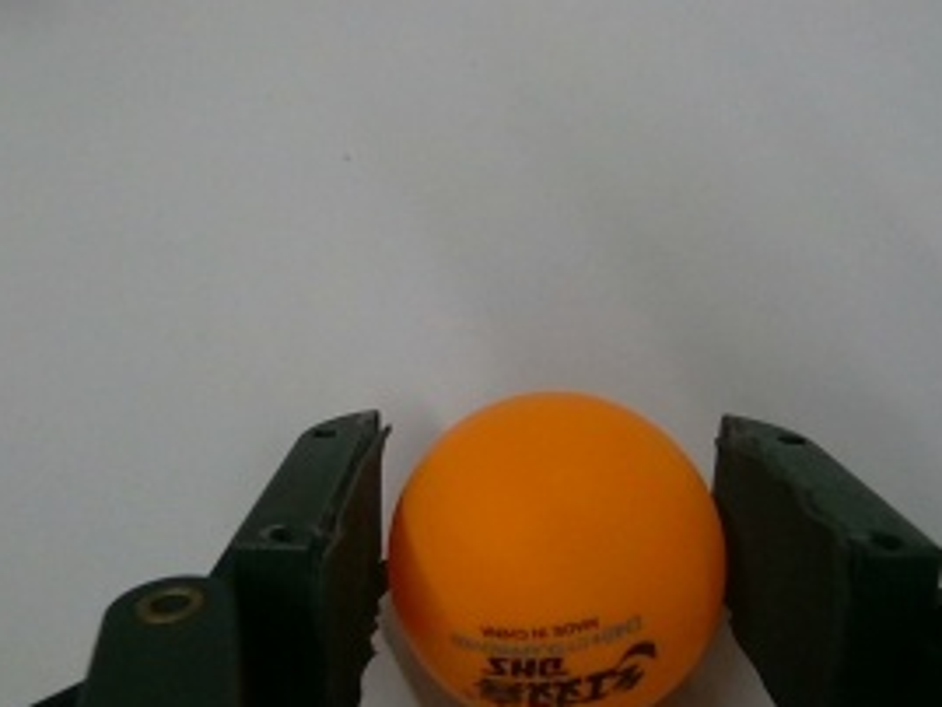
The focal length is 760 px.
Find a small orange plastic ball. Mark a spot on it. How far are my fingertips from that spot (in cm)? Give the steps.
Where the fingertips would meet: pixel (531, 457), depth ≈ 11.2 cm
Small orange plastic ball: pixel (558, 558), depth ≈ 6.5 cm
Ahead = object depth − fingertip depth = 6.5 − 11.2 = -4.7 cm
Right of the fingertips ≈ -0.1 cm
Down from the fingertips ≈ 0.6 cm
Total distance = √(ahead² + right² + down²) = √((-4.7)² + (-0.1)² + 0.6²) = 4.7 cm
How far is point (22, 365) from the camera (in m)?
0.132
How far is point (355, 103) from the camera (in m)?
0.149
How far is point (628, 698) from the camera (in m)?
0.069
